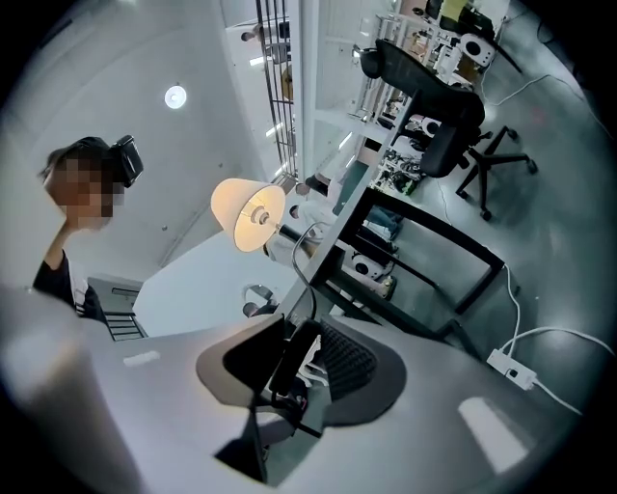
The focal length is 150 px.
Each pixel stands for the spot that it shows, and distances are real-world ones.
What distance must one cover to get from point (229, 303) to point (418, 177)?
3.51 meters

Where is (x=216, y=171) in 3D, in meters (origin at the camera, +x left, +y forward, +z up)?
(3.345, 4.734, 2.743)

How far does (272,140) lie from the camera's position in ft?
18.16

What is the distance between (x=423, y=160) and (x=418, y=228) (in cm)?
84.8

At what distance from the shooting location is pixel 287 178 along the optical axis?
5.12 metres

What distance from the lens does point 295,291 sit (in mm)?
177

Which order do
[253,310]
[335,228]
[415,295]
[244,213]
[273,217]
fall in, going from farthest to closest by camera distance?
[253,310], [415,295], [273,217], [244,213], [335,228]

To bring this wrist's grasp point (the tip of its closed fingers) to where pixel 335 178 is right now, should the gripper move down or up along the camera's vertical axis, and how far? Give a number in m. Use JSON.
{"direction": "up", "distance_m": 0.325}

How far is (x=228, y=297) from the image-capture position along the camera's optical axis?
2112mm

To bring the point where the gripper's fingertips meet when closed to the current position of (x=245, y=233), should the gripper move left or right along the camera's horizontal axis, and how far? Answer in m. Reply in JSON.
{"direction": "left", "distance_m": 0.173}

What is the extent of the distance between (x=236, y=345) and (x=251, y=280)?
2.37 m

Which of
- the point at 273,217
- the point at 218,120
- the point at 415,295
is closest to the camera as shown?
the point at 273,217

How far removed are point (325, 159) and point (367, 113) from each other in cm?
255.4

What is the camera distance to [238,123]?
11.919 feet

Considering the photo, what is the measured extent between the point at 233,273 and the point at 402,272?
7.768ft

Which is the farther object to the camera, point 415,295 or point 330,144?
point 330,144

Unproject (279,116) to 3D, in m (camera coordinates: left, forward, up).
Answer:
(0.656, 3.038, 3.280)

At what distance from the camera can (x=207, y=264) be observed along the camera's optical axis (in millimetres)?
2289

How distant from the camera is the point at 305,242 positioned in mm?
384

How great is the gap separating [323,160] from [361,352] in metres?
5.40

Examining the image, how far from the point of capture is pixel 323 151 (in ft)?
13.70

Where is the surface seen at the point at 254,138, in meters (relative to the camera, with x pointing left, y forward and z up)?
(1.735, 4.246, 3.609)

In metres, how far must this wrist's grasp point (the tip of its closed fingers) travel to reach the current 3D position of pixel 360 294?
0.29

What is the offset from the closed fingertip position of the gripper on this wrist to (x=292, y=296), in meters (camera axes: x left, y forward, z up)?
(0.008, 0.068, -0.013)

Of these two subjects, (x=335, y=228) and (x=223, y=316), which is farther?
(x=223, y=316)

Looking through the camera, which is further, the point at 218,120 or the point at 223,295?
the point at 218,120

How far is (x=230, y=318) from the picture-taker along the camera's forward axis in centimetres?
199.1
